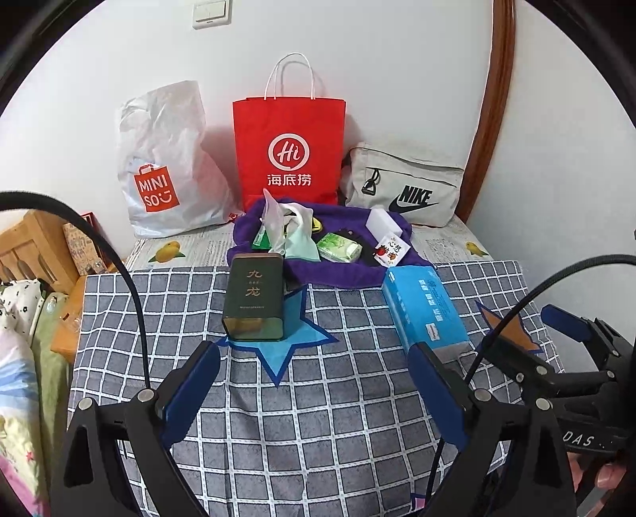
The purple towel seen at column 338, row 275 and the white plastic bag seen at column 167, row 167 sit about 36.9 centimeters from each other.
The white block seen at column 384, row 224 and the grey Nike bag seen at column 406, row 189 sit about 13.6 centimeters from each other.
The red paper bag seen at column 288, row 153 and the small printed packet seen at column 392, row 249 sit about 28.9 centimeters from each other.
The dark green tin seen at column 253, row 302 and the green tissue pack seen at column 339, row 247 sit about 20.7 centimeters from each other.
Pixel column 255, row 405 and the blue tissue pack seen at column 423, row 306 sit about 26.4 centimeters from each other.
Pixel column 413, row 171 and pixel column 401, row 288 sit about 34.0 centimeters from each other.
